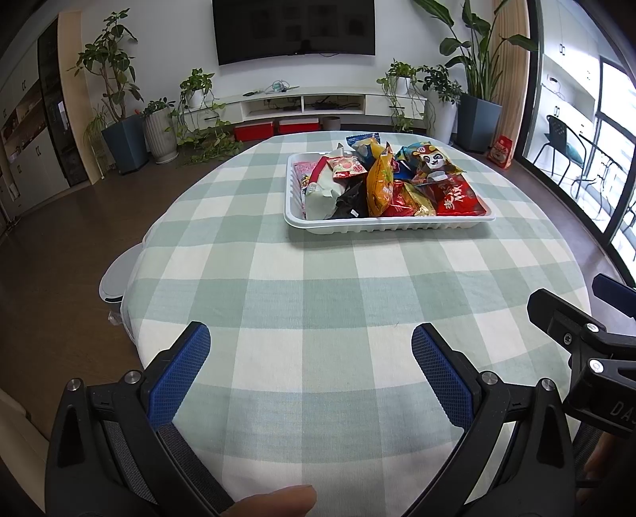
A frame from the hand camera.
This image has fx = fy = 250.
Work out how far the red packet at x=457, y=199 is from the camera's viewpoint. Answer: 29.6 centimetres
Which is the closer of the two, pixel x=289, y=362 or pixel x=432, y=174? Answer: pixel x=289, y=362
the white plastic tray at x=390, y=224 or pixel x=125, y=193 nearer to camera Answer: the white plastic tray at x=390, y=224
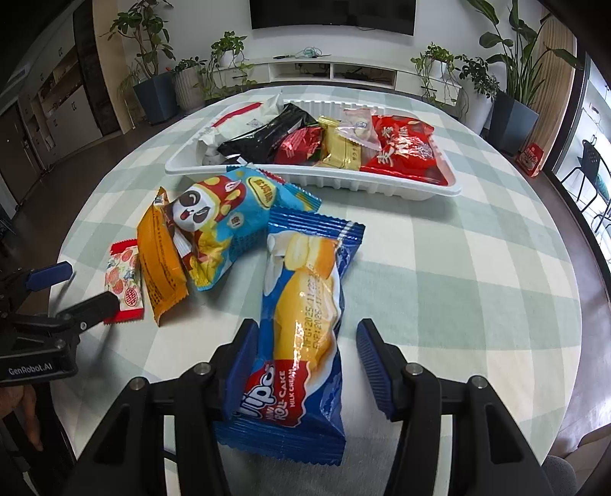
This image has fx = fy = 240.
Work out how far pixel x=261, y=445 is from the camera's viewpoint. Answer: 7.5 centimetres
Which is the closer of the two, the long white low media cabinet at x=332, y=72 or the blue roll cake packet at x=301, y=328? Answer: the blue roll cake packet
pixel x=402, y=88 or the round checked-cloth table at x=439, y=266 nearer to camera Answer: the round checked-cloth table at x=439, y=266
